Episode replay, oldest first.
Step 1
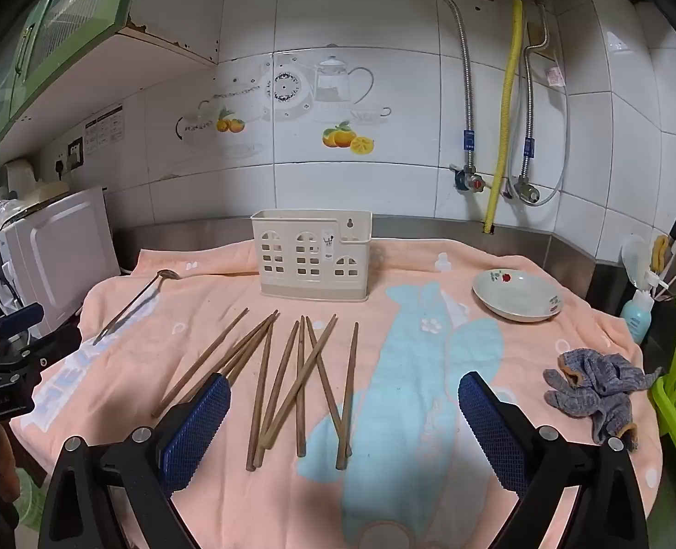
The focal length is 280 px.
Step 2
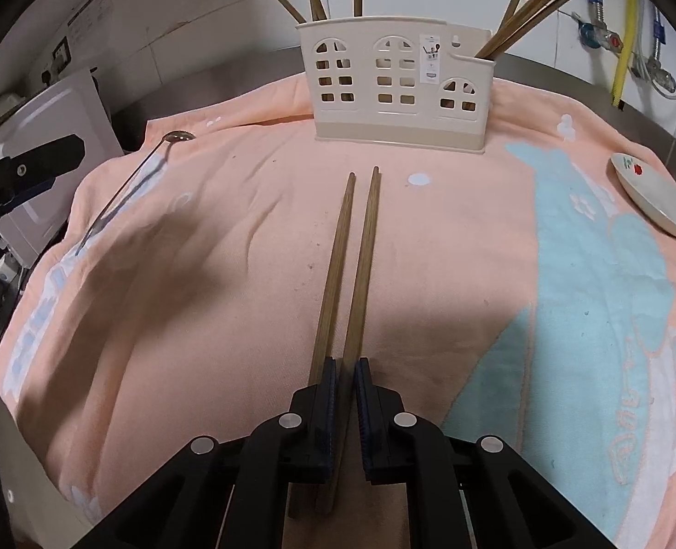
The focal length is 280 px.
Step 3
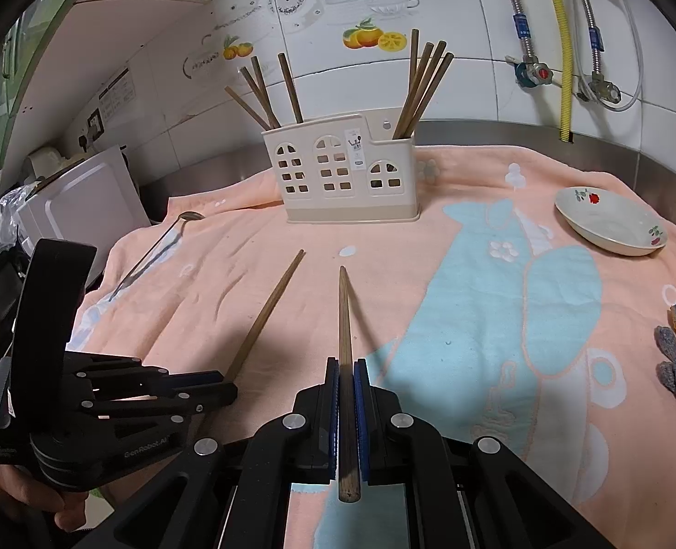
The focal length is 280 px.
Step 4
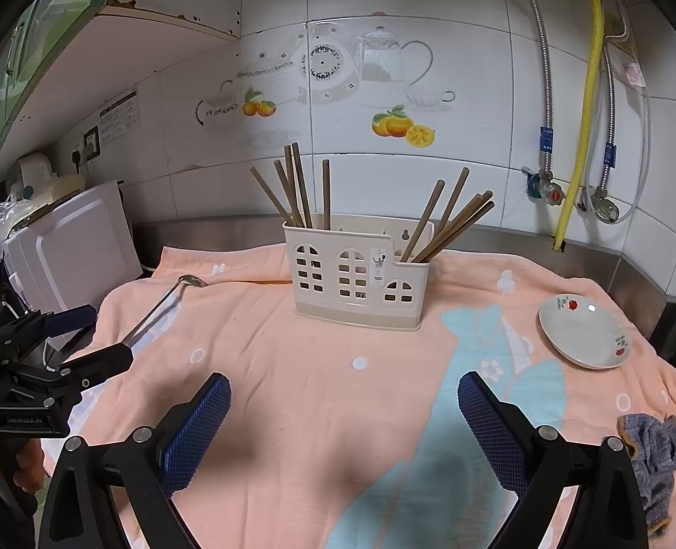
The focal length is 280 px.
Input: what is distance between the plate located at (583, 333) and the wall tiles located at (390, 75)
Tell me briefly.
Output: My estimate is 51.6 centimetres.
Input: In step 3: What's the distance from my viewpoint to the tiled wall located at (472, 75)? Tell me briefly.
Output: The depth is 32.4 centimetres.
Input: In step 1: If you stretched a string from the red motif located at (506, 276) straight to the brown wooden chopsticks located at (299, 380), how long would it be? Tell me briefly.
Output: Approximately 45.9 centimetres.
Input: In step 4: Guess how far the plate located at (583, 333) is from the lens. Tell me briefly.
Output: Roughly 32.9 centimetres from the viewpoint.
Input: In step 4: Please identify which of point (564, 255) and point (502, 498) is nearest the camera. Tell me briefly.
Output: The closer one is point (502, 498).
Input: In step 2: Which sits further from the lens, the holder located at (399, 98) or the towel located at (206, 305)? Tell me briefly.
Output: The holder is further away.
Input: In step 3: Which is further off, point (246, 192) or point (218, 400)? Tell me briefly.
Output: That would be point (246, 192).
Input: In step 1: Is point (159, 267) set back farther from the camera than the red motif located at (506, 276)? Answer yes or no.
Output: yes
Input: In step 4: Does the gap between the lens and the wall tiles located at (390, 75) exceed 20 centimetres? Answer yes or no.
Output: yes
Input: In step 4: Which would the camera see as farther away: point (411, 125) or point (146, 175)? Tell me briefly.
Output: Point (146, 175) sits farther back.
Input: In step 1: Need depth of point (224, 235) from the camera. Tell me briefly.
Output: About 57.5 centimetres.
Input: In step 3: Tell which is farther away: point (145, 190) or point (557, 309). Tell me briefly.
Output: I think point (145, 190).
